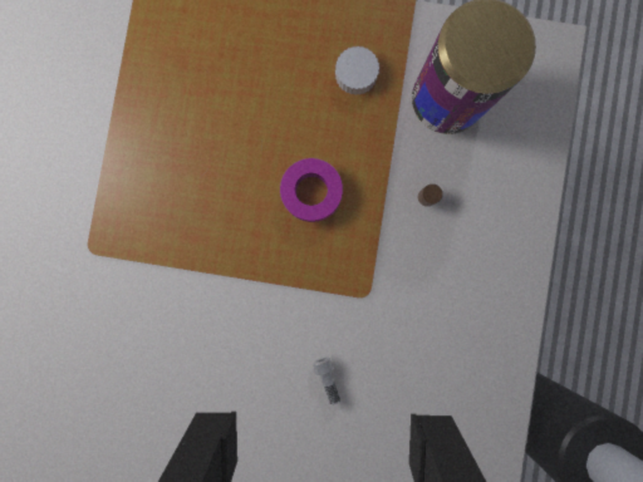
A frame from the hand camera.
measured depth of the cap located at (357, 70):
16.0in
the can located at (472, 64) distance from lens:
12.2in
Euclidean distance the cylinder located at (430, 195) to the cap located at (357, 70):
5.6in
depth to the cylinder located at (430, 195):
15.5in
farthest of the surface at (456, 0) and the surface at (445, 329):
The surface at (456, 0)
